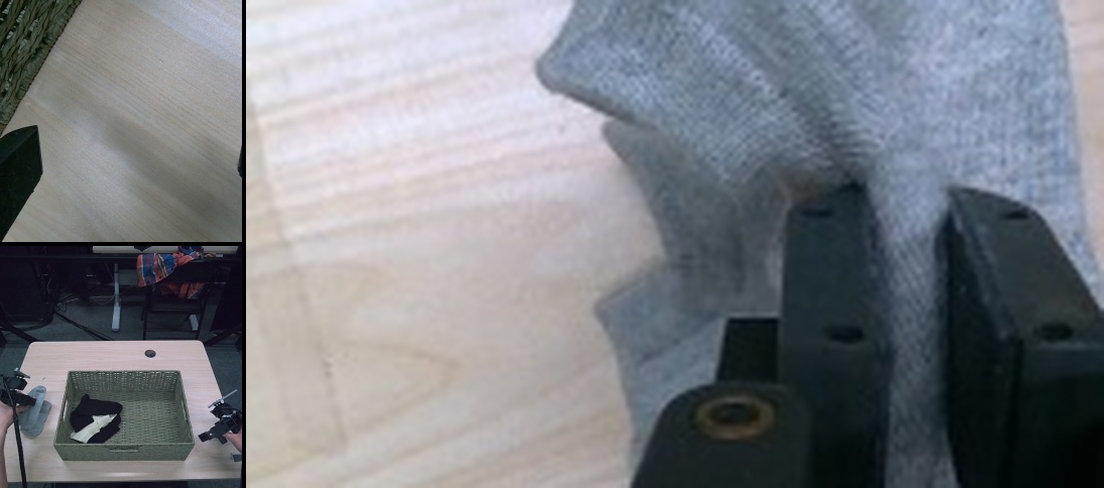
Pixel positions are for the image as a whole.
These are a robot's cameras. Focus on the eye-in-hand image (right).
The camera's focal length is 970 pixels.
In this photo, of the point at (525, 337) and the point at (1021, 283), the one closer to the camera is the point at (1021, 283).
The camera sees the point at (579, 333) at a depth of 0.187 m.
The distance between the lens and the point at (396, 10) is 0.198 m.
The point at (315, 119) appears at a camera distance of 0.198 m.
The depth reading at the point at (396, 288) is 0.192 m.
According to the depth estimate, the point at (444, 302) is 0.191 m from the camera.
